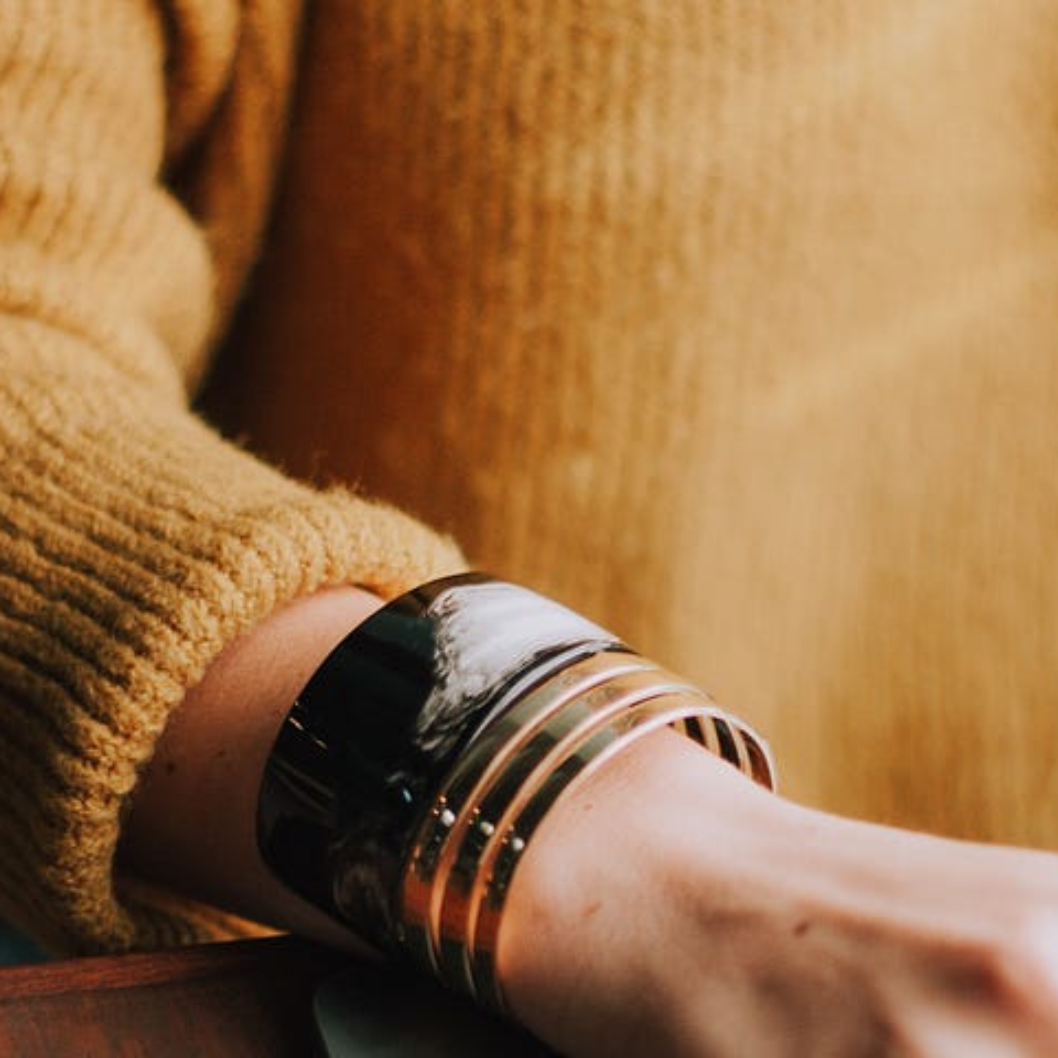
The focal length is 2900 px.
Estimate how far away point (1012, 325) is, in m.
0.699
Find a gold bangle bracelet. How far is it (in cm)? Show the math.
Location: (527, 792)
Edges: (400, 953), (664, 671)
Size in pixels = sqrt((664 - 400)**2 + (953 - 671)**2) = 386 px
Real size ~ 6.1 cm
Depth = focal length * real size / size in pixels = 2900 * 6.1 / 386 = 45.8 cm
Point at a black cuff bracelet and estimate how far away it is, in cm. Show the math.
Location: (397, 735)
Edges: (287, 887), (510, 583)
Size in pixels = sqrt((510 - 287)**2 + (887 - 583)**2) = 377 px
Real size ~ 6.1 cm
Depth = focal length * real size / size in pixels = 2900 * 6.1 / 377 = 46.9 cm
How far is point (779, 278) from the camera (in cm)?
65.4
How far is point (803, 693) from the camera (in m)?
0.729
